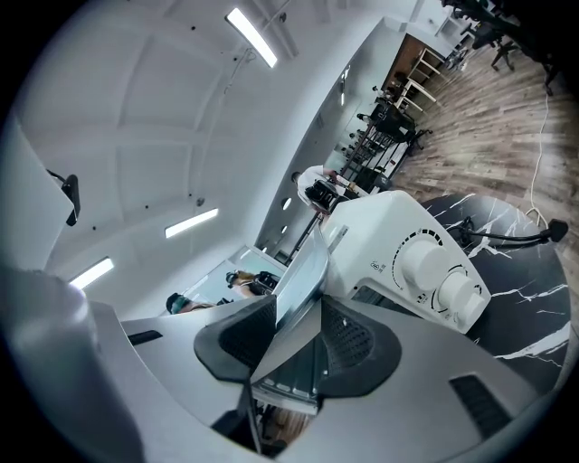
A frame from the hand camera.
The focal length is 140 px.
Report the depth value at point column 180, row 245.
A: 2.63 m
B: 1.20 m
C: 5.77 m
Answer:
A
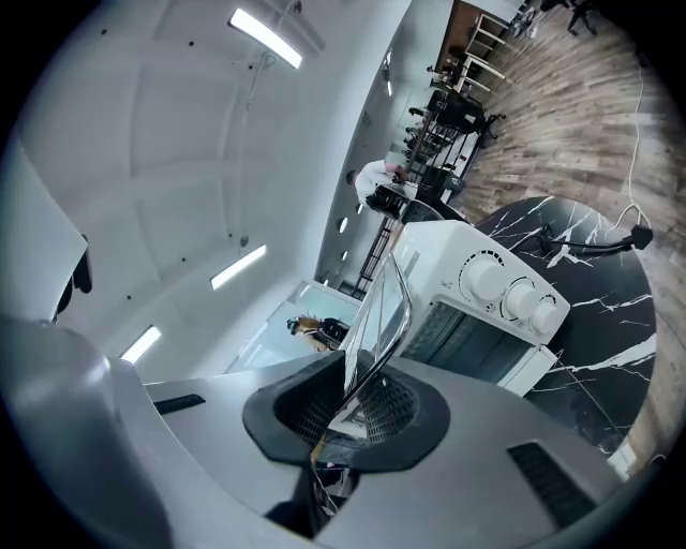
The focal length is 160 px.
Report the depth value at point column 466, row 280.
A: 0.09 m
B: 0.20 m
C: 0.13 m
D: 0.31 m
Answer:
C
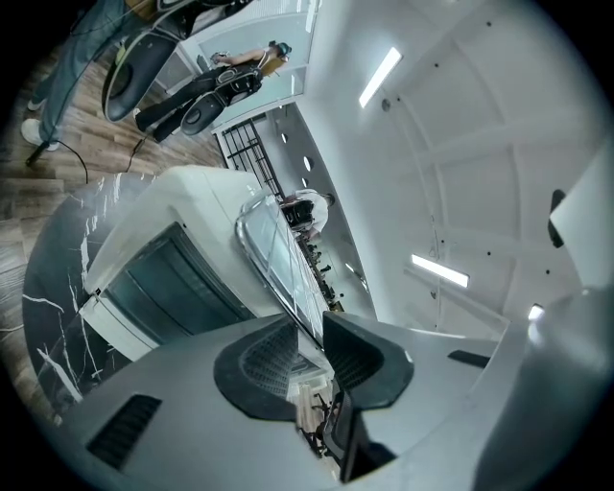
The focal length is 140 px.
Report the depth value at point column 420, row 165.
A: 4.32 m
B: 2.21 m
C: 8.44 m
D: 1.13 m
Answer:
B
